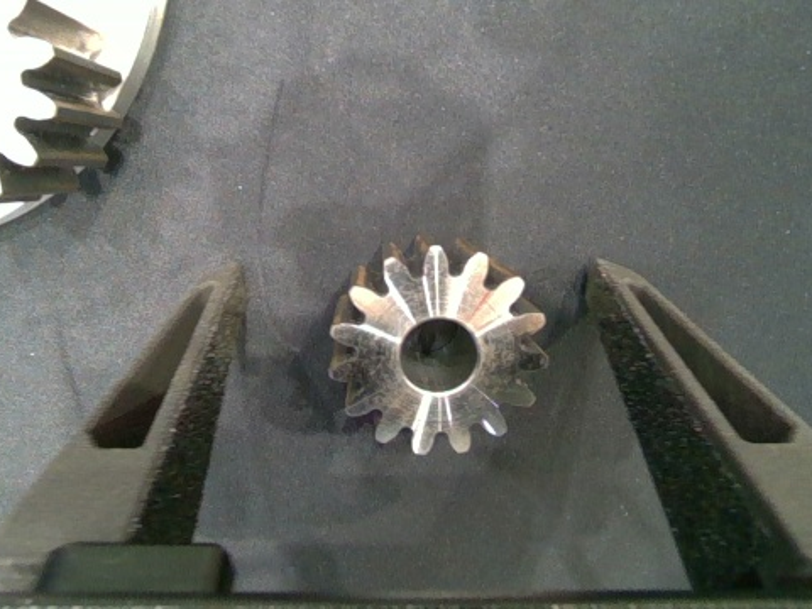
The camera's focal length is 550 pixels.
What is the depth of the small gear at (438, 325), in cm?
10.6
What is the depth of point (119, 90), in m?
0.111
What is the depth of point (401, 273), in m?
0.100
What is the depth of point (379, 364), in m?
0.104
